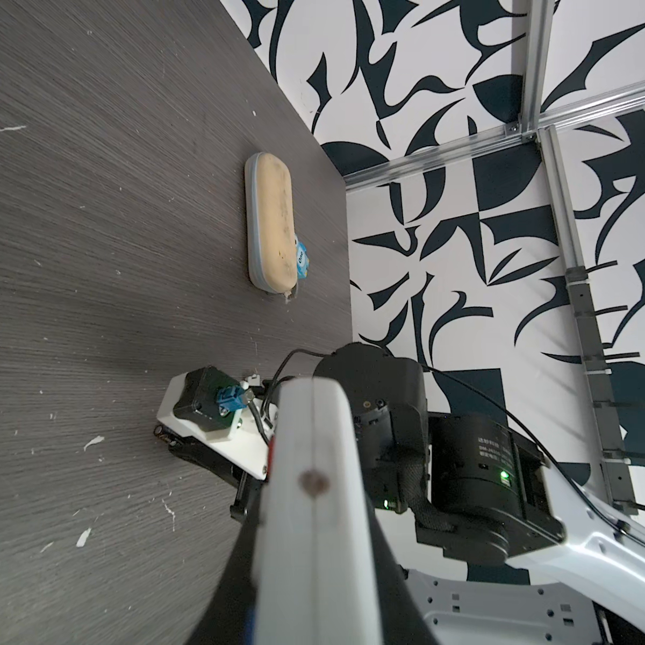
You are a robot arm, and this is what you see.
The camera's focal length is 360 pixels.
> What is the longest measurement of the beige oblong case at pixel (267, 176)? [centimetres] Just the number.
17.7
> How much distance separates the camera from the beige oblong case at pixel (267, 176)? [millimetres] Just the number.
480
